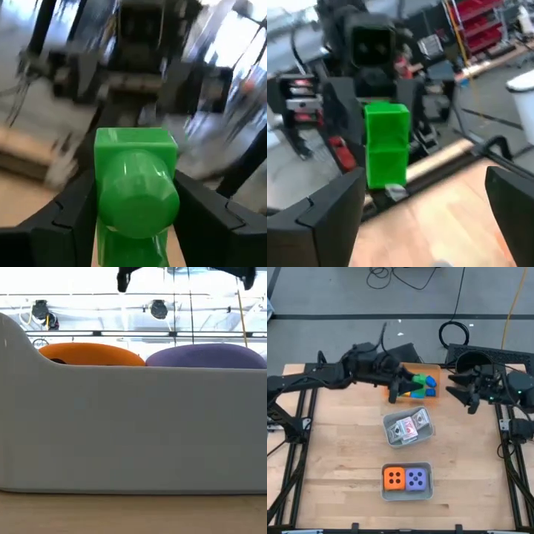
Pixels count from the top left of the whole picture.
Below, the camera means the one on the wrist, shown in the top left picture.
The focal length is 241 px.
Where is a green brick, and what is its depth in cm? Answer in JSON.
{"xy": [134, 182], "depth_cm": 7.6}
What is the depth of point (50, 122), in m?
2.48
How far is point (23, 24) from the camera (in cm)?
470.7
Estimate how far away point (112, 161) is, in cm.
8.9
